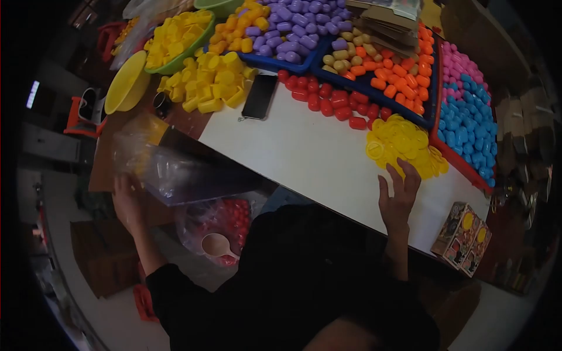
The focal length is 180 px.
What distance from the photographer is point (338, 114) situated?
44.2cm

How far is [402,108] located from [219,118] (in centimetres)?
51.9

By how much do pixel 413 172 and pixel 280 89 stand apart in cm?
41.1

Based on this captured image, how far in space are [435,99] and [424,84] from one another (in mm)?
57

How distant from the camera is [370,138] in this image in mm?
442

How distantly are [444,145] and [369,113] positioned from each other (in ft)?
0.79

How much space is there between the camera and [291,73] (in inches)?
17.46

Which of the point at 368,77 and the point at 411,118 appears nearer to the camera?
the point at 411,118

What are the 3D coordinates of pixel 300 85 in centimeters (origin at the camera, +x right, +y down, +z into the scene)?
(1.9, -24.4, 44.8)

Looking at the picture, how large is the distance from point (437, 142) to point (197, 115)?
72.1cm

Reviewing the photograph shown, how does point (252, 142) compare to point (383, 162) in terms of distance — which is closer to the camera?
point (383, 162)

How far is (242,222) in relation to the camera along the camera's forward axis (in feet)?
3.44

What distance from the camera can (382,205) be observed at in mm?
311

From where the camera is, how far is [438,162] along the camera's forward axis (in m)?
0.41

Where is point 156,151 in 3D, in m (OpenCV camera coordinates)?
(-0.455, -0.079, 0.470)

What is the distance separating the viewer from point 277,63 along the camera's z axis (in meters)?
0.42

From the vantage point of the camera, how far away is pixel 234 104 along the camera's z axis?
477mm

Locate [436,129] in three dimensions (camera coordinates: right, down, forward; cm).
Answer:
(39.2, -12.5, 36.7)

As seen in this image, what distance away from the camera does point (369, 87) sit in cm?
45.1

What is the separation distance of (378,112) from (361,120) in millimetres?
66
